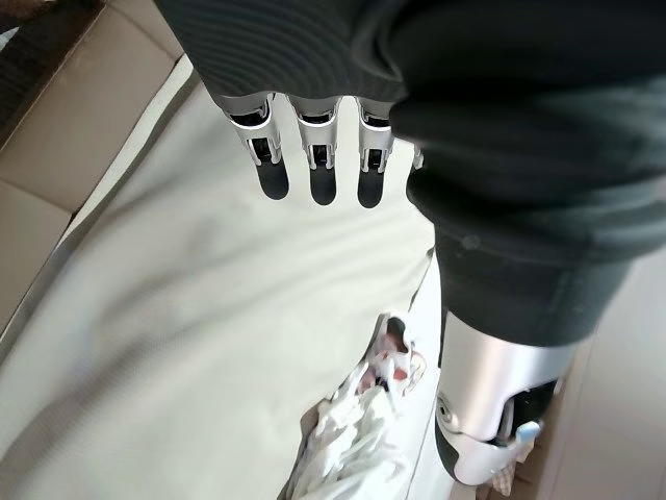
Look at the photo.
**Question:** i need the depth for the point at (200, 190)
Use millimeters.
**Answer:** 334 mm

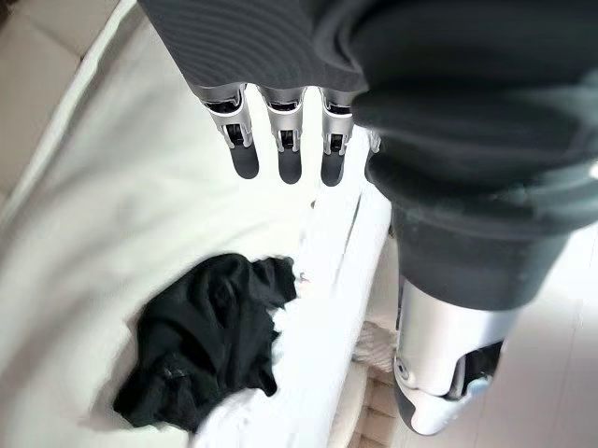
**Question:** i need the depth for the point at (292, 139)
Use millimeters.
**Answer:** 164 mm

